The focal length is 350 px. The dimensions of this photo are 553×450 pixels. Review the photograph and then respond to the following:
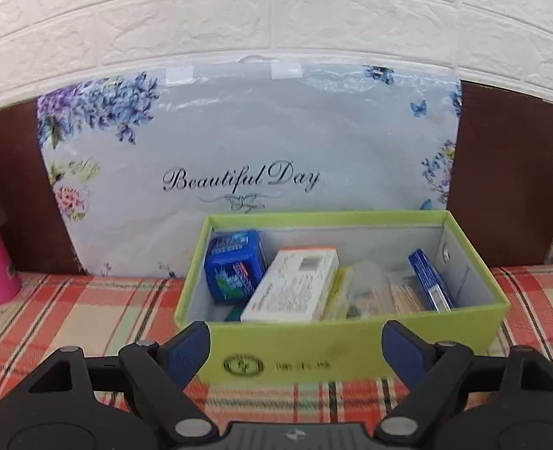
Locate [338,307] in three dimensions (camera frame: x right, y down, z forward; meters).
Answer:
(0.059, 0.079, 0.323)

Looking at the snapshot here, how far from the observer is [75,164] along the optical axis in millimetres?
360

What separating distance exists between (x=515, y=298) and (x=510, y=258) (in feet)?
0.274

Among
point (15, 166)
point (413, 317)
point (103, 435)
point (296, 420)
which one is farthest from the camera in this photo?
point (15, 166)

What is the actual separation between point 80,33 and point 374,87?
33.2cm

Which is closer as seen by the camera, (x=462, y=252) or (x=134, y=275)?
(x=462, y=252)

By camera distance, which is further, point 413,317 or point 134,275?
point 134,275

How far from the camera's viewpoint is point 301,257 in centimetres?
36.8

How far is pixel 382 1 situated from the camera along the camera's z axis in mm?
294

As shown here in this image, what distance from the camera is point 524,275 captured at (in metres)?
0.390

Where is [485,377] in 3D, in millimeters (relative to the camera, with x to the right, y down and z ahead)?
(59, 43, 79)

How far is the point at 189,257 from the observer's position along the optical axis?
428 millimetres

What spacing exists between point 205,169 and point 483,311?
304 millimetres

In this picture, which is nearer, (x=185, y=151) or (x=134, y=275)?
(x=185, y=151)

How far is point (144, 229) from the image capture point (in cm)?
40.8

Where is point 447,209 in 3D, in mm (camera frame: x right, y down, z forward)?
(205, -21, 385)

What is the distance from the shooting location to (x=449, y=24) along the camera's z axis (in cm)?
29.9

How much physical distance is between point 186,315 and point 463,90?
1.154ft

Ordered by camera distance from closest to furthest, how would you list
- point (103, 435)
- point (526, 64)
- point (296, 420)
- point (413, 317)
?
point (103, 435), point (413, 317), point (296, 420), point (526, 64)

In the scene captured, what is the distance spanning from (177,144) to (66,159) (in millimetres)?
145

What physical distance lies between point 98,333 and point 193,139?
9.46 inches

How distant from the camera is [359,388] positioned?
0.285 m

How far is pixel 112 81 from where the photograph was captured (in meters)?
0.324
